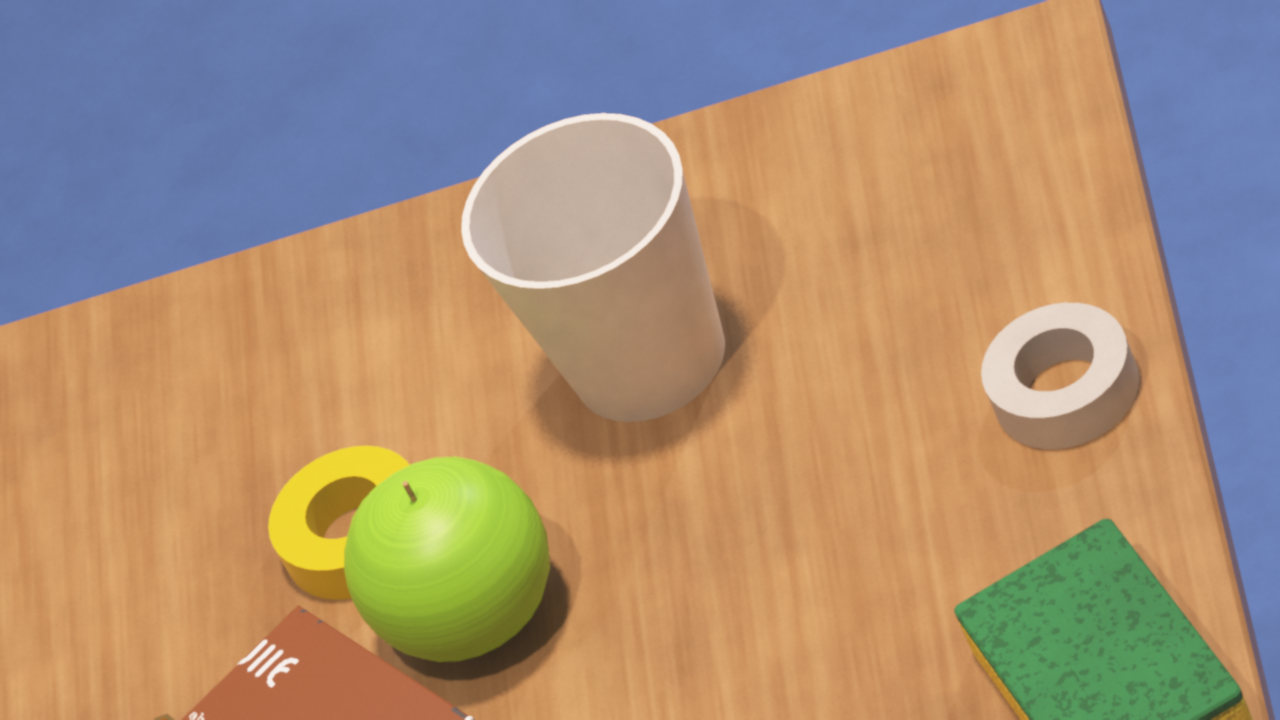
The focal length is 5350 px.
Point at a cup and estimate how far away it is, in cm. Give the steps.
Location: (587, 223)
Edge pixels: (552, 124), (627, 421)
Size in the image = sqrt((627 - 552)^2 + (421 - 124)^2) = 306 px
Real size ≈ 12.2 cm
Distance from the camera = focal length * real size / size in the image = 5350 * 12.2 / 306 = 213.3 cm
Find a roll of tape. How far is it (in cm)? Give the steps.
Location: (1074, 402)
Edge pixels: (991, 403), (1129, 348)
Size in the image = sqrt((1129 - 991)^2 + (403 - 348)^2) = 149 px
Real size ≈ 5.6 cm
Distance from the camera = focal length * real size / size in the image = 5350 * 5.6 / 149 = 201.1 cm
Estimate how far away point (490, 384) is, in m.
2.169
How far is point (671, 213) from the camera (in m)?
2.058
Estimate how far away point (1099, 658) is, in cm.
193.9
